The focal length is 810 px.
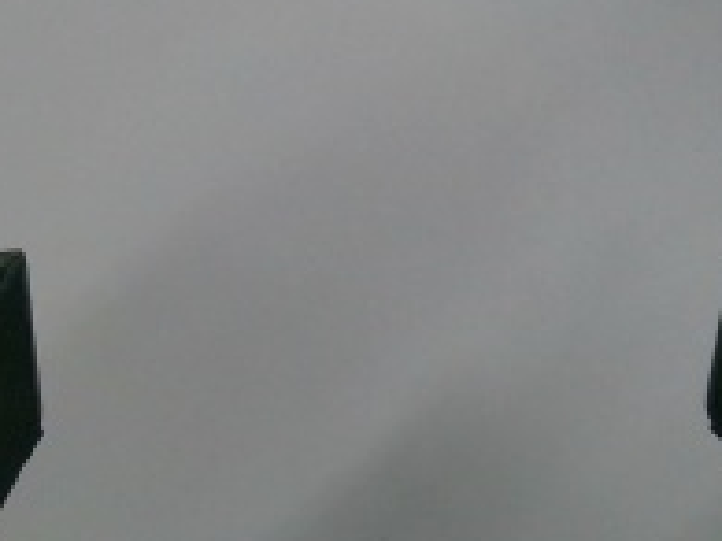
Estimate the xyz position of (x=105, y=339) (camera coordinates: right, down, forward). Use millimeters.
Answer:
(-58, 15, 178)

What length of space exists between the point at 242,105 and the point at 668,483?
127mm

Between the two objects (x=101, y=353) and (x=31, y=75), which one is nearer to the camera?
(x=101, y=353)

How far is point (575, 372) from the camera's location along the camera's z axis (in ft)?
0.493

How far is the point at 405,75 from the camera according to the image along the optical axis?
0.628 ft

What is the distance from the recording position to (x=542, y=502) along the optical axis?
142mm

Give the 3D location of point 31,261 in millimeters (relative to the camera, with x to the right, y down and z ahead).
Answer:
(-83, -2, 194)

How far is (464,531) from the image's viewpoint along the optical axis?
0.466 feet

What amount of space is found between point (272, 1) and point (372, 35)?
0.111ft

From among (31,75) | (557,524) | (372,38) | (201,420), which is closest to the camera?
(557,524)

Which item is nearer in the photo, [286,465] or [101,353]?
[286,465]

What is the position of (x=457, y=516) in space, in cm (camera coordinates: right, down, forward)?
(1.6, 4.3, 14.4)

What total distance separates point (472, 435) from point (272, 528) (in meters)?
0.041

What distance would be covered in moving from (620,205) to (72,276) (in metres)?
0.124

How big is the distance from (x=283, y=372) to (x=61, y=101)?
11.0 centimetres

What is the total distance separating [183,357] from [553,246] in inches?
3.14

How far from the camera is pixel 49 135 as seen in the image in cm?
21.2

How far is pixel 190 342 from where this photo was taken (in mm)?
172

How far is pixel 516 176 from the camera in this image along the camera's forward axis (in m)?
0.172

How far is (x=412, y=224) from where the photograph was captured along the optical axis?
0.172 metres

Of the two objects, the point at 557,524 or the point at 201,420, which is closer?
the point at 557,524

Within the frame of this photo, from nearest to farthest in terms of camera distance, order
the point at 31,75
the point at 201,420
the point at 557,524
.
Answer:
the point at 557,524, the point at 201,420, the point at 31,75

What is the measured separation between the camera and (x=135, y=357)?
174 mm
